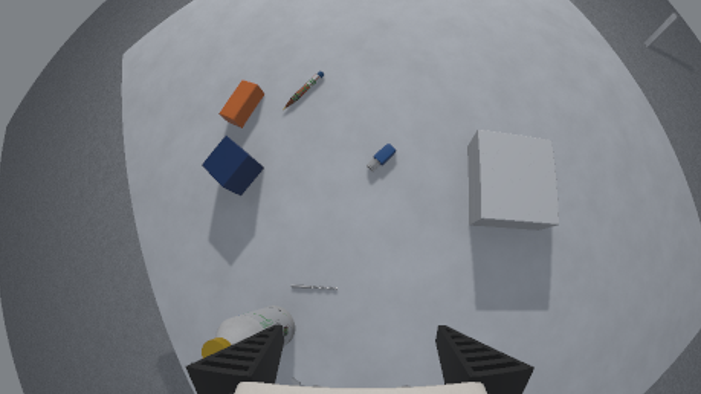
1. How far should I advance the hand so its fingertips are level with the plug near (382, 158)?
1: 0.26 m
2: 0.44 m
1
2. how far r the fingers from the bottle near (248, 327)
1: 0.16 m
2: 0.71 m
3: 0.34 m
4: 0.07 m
1
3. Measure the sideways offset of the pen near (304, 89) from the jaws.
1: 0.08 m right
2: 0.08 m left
2
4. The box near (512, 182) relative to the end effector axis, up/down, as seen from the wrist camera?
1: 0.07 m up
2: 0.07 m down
1
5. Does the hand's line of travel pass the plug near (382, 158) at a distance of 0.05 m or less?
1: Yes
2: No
2
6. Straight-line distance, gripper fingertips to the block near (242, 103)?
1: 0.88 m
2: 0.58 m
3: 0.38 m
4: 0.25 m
3
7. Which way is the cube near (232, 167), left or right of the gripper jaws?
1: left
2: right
1
